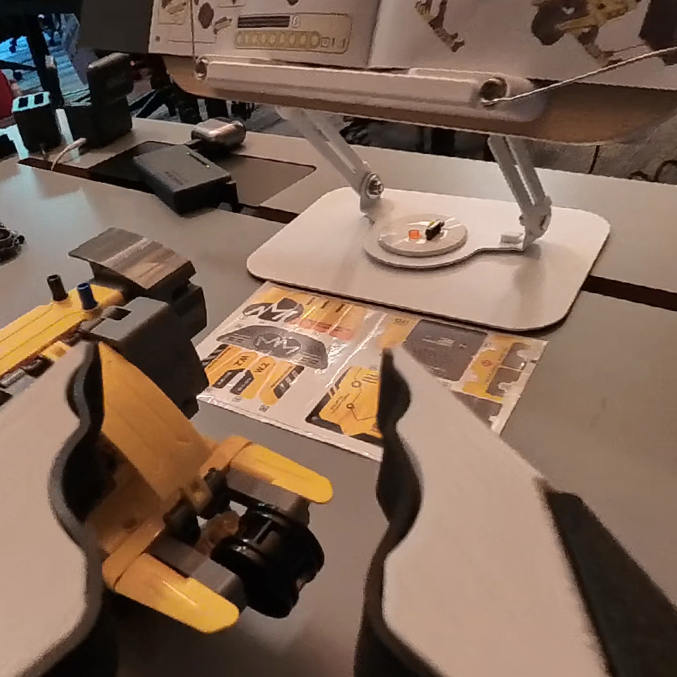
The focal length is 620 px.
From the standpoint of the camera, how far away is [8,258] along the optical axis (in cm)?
52.1

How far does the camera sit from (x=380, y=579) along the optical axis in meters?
0.078

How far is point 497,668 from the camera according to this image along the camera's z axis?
6.7 centimetres

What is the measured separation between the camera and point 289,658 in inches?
8.77

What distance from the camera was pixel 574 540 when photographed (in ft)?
0.283

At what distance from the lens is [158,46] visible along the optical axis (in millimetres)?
434

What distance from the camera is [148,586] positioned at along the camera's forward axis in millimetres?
166
